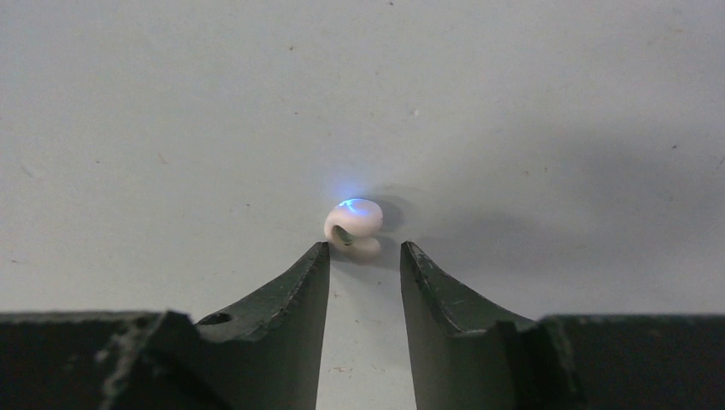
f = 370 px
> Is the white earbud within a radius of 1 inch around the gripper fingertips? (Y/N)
Y.
